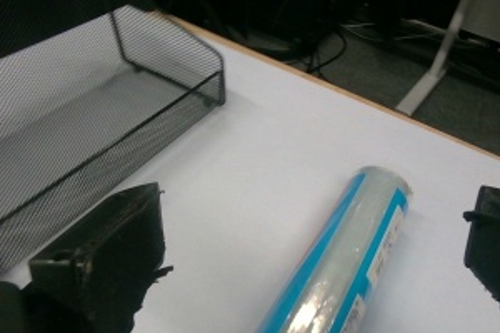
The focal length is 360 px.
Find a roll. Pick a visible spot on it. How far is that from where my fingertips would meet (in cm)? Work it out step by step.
Where the fingertips would meet: pixel (306, 207), depth ≈ 11.2 cm
Roll: pixel (334, 287), depth ≈ 24.0 cm
Forward = object depth − fingertip depth = 24.0 − 11.2 = 12.8 cm
Right of the fingertips ≈ 2.9 cm
Down from the fingertips ≈ 6.1 cm
Distance = √(forward² + right² + down²) = √(12.8² + 2.9² + 6.1²) = 14.5 cm
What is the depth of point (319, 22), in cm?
183.0
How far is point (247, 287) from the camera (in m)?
0.298
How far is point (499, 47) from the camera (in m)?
1.911
